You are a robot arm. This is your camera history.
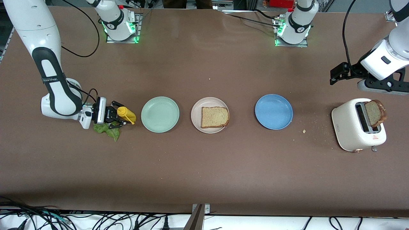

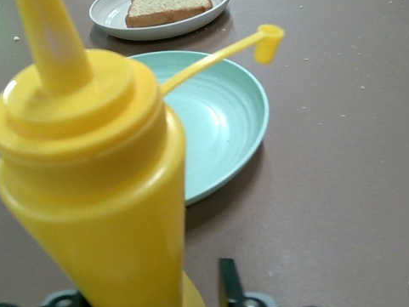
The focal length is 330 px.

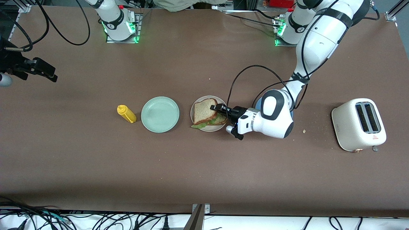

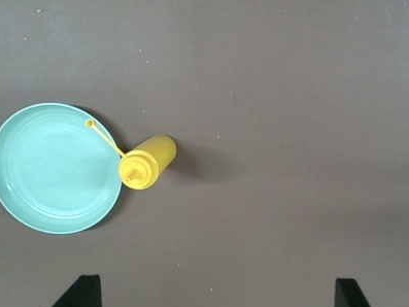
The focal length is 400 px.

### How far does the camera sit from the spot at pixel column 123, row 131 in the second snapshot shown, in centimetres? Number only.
6.1

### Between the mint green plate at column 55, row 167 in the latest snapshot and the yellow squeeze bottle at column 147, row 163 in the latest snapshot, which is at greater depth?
mint green plate

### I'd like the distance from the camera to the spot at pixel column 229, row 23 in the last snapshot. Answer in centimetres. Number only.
57.4

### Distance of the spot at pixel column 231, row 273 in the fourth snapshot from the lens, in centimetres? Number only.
64.3

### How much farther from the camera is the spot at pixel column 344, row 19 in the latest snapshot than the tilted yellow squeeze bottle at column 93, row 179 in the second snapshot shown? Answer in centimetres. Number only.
49.5

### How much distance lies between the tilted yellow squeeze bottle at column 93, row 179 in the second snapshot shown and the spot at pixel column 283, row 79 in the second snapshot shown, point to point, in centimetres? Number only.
29.1

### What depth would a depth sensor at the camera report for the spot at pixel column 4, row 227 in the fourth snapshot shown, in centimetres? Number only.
66.6

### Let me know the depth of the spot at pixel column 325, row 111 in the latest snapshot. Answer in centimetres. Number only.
58.2

